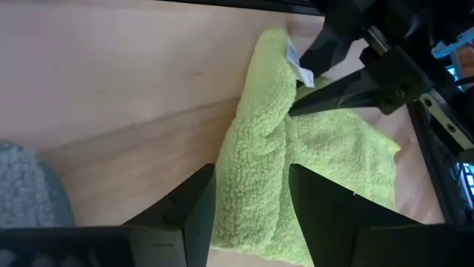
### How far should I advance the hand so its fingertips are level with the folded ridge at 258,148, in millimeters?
29 mm in the pointing direction.

